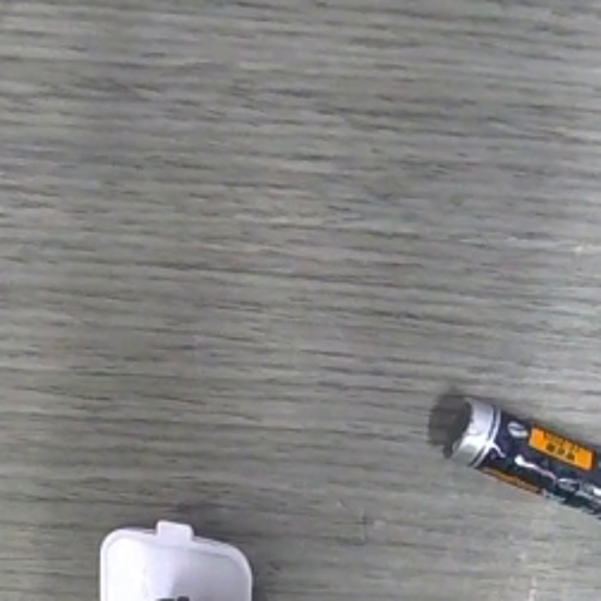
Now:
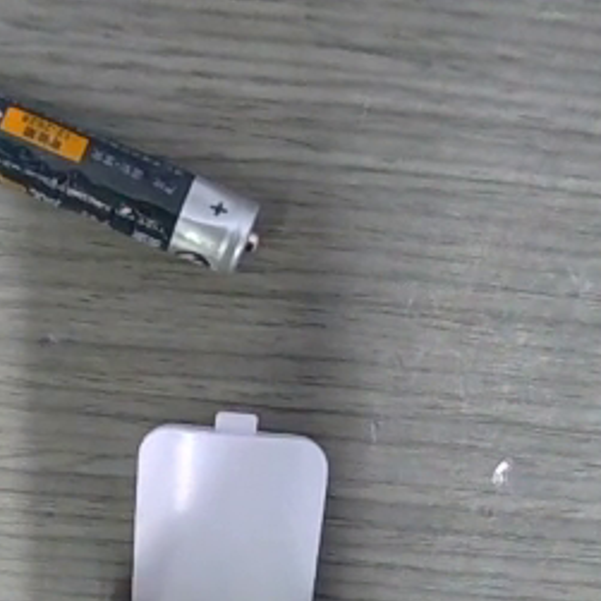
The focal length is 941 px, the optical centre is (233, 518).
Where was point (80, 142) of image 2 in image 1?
[587, 454]
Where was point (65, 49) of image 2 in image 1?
[559, 381]
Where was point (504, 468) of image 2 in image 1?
out of view
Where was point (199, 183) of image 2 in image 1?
out of view
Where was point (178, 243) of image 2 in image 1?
out of view
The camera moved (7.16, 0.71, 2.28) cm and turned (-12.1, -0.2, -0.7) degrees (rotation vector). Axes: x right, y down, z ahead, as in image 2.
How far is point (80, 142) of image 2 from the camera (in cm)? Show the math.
In image 1: (587, 454)
Lens distortion: small
With the camera's turn undone = (587, 454) rotated by (12.1, 0.2, 0.7) degrees = (606, 253)
Parallax in x = 606 − 80 = 526 px
Pixels from centre = 606 − 233 = 373 px
Depth = (focal length × move right − pixels from centre × move ahead) / parallax = (941 × 7.16 − 373 × 2.28) / 526 = (6737.56 − 850.44) / 526 = 5887.12 / 526 = 11.2 cm
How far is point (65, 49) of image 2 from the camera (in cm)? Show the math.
In image 1: (559, 381)
Lens distortion: small
With the camera's turn undone = (559, 381) rotated by (12.1, 0.2, 0.7) degrees = (584, 172)
Parallax in x = 584 − 65 = 519 px
Pixels from centre = 584 − 233 = 351 px
Depth = (focal length × move right − pixels from centre × move ahead) / parallax = (941 × 7.16 − 351 × 2.28) / 519 = (6737.56 − 800.28) / 519 = 5937.28 / 519 = 11.4 cm
